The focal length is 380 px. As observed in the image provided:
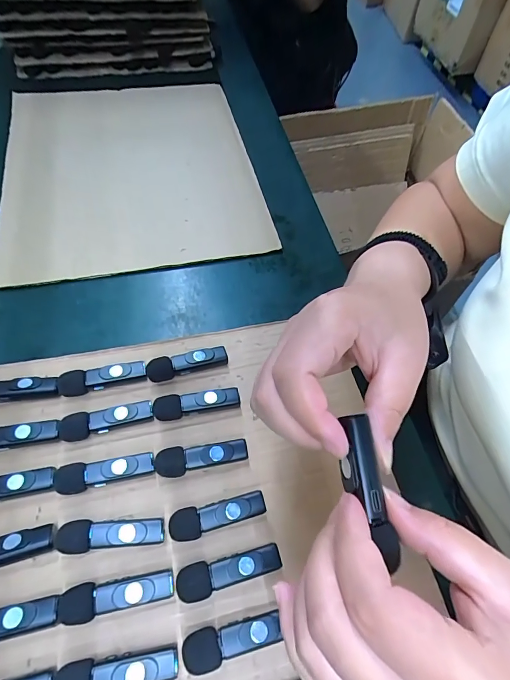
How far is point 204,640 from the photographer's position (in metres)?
0.219

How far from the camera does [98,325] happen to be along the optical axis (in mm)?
362

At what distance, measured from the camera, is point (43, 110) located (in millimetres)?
521

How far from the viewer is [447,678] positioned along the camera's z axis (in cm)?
11.3

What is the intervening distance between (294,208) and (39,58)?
1.455 feet

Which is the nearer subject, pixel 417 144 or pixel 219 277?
pixel 219 277

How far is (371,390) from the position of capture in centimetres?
19.1

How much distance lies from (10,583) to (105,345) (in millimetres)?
189

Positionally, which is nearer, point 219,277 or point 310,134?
point 219,277

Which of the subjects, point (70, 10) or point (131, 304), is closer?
point (131, 304)

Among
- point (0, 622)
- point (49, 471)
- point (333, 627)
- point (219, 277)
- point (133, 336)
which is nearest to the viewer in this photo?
point (333, 627)

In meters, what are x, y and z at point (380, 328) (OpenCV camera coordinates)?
(0.061, -0.006, 0.185)

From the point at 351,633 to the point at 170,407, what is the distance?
191 mm

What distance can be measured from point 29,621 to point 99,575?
40mm

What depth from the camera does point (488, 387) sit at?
0.791 ft

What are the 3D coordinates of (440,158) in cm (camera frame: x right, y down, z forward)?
(36.7, -35.9, 75.1)

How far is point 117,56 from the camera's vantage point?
0.573m

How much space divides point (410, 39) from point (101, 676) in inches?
89.62

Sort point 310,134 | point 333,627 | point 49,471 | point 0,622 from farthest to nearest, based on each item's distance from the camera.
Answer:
point 310,134, point 49,471, point 0,622, point 333,627

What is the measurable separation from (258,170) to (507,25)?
1.387 metres

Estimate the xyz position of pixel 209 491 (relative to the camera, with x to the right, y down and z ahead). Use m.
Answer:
(-0.032, 0.108, 0.272)

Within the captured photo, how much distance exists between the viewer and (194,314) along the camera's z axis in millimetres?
376

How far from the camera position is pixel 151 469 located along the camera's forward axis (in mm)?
267
